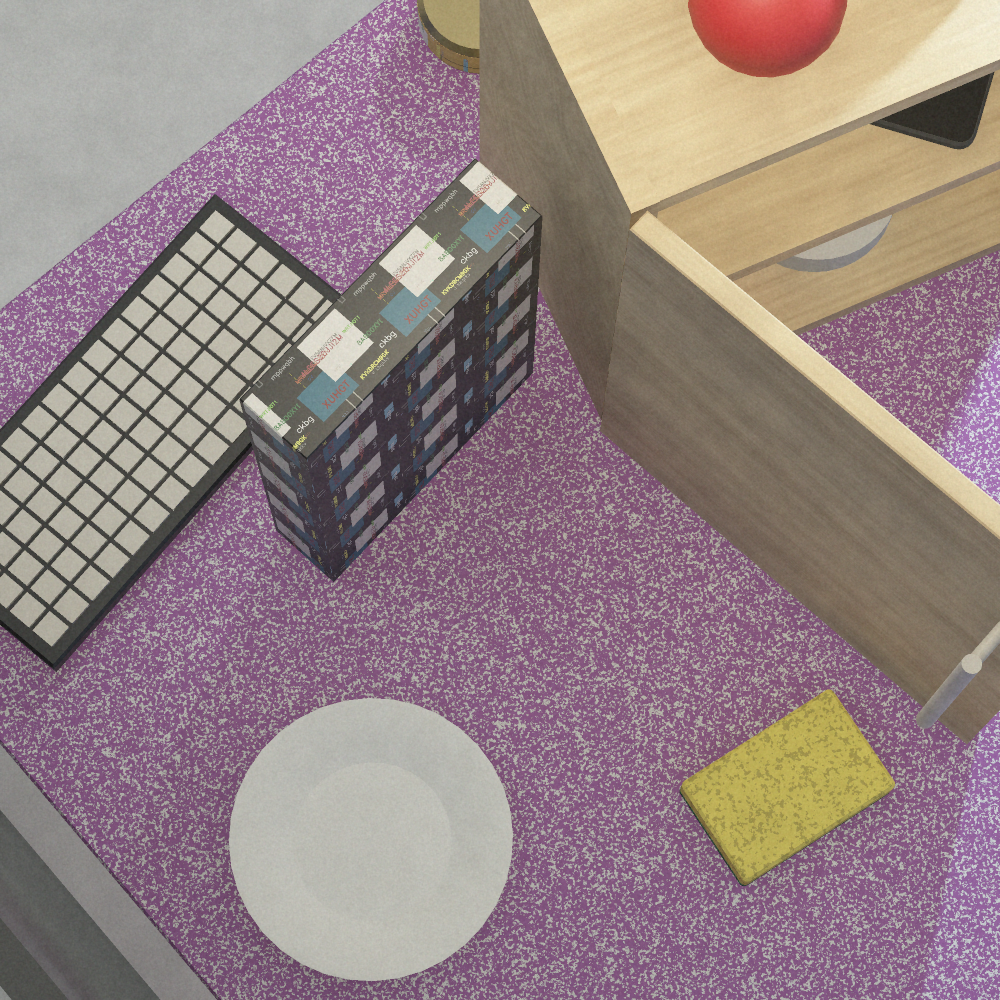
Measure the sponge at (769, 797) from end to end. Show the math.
Real size ≈ 11.4 cm
Edge pixels: (709, 837), (863, 737)
Apparent size = √((863 - 709)² + (837 - 737)²) = 184 px
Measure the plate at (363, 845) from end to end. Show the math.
Real size ≈ 17.2 cm
Edge pixels: (270, 939), (470, 739)
Apparent size = √((470 - 270)² + (939 - 739)²) = 283 px
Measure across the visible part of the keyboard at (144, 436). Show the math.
Real size ≈ 13.1 cm
Edge pixels: (61, 363), (211, 495)
Apparent size = √((211 - 61)² + (495 - 363)²) = 200 px
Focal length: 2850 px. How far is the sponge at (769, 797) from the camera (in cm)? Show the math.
Distance from the camera = focal length × real size / apparent size = 2850 × 11.4 / 184 = 176.6 cm
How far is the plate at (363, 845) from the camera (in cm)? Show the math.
Distance from the camera = focal length × real size / apparent size = 2850 × 17.2 / 283 = 173.2 cm
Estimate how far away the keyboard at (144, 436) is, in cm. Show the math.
Distance from the camera = focal length × real size / apparent size = 2850 × 13.1 / 200 = 186.7 cm
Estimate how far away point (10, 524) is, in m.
1.79
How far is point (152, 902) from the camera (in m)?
1.75
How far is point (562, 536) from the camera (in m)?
1.81
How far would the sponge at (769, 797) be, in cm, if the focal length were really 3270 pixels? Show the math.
Distance from the camera = focal length × real size / apparent size = 3270 × 11.4 / 184 = 202.6 cm
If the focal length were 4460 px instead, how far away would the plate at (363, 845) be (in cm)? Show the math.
Distance from the camera = focal length × real size / apparent size = 4460 × 17.2 / 283 = 271.1 cm
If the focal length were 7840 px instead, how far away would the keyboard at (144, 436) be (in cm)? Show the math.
Distance from the camera = focal length × real size / apparent size = 7840 × 13.1 / 200 = 513.5 cm
